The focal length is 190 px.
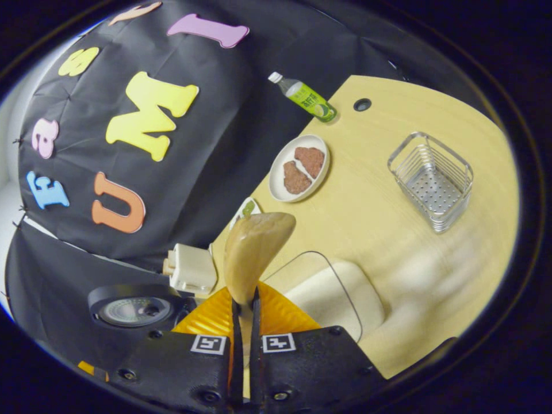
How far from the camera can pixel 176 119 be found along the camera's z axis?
1.826 feet

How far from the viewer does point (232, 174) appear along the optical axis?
2.462ft

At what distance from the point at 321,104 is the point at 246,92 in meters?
0.330

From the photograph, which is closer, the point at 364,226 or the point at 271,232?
the point at 271,232

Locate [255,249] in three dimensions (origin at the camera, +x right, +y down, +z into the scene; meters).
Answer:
(-0.010, 0.024, 0.092)

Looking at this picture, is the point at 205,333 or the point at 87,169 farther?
the point at 87,169

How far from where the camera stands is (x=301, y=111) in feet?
2.154

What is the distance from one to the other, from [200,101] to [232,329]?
73.4 centimetres

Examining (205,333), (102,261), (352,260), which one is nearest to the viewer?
(205,333)

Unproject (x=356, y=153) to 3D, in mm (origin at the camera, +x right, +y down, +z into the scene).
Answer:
(182, -132, 368)

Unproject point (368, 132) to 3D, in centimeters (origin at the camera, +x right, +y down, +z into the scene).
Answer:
(21.6, -18.7, 35.2)

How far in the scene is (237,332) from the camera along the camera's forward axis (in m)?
0.072

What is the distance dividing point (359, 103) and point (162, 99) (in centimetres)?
66.4

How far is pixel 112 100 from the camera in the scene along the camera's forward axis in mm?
399

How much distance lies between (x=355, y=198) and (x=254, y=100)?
0.544 metres

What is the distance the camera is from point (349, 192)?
355 mm

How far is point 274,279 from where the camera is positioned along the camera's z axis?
0.418 metres

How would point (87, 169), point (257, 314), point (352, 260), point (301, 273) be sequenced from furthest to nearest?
point (87, 169)
point (301, 273)
point (352, 260)
point (257, 314)

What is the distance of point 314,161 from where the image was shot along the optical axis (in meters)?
0.444

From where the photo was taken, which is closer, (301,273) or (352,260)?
(352,260)

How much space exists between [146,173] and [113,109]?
0.377m

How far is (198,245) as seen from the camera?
2.914ft

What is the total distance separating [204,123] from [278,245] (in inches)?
26.74
